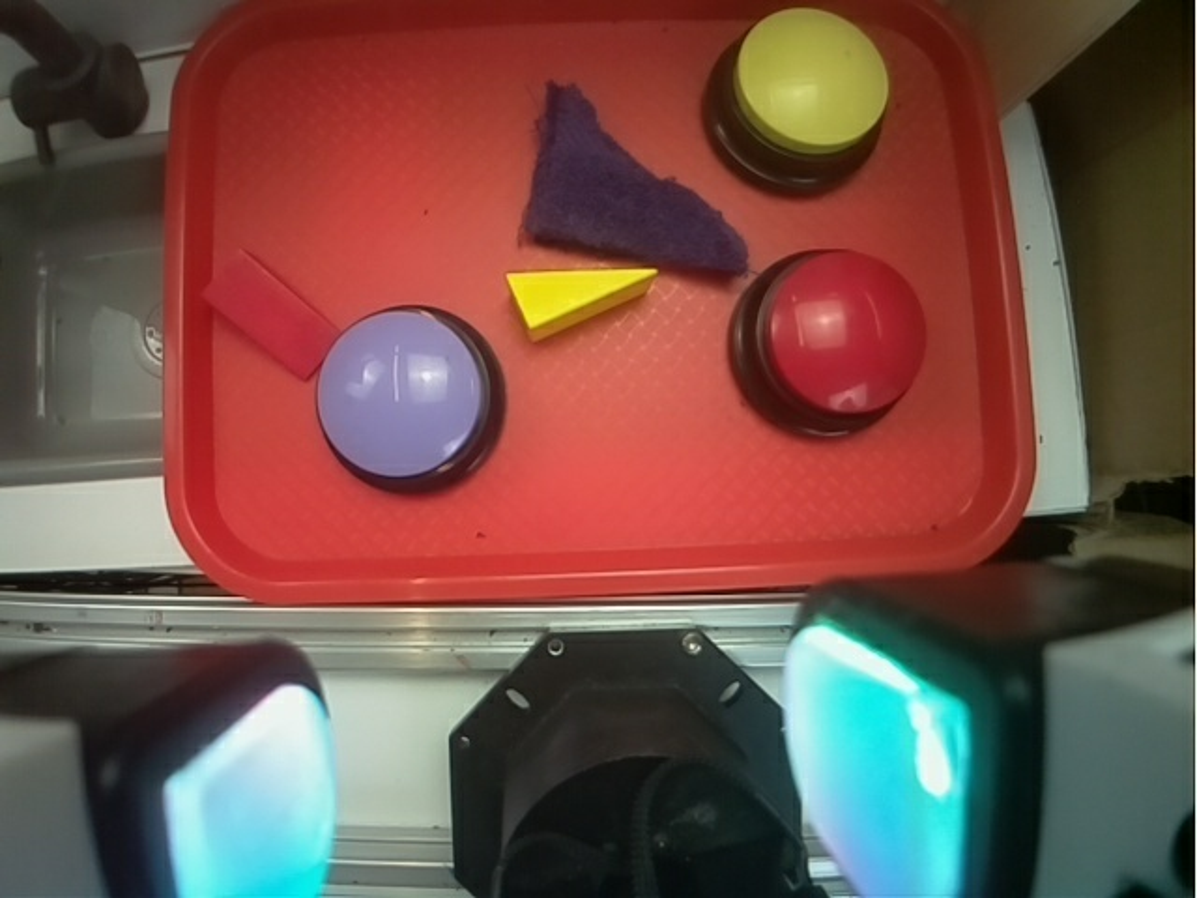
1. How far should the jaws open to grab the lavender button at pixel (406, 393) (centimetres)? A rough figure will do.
7 cm
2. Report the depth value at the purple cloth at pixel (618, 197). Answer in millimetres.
279 mm
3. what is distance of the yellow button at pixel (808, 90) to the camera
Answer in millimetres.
265 mm
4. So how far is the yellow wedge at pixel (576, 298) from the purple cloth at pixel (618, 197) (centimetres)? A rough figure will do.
6 cm
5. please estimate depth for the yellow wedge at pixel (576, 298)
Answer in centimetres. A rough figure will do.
26 cm
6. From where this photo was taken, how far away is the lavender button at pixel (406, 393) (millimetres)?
256 mm
